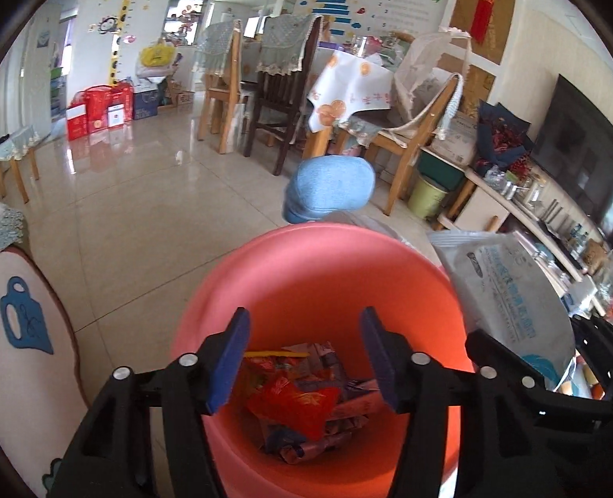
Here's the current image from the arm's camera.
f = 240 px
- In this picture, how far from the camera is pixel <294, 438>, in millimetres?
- 202 millimetres
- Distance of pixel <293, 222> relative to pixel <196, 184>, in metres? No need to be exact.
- 0.95 metres
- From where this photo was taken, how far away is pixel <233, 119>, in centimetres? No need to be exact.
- 132 centimetres
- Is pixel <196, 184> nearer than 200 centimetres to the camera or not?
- yes
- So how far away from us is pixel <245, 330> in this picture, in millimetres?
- 101 millimetres
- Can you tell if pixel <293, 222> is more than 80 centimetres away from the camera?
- no
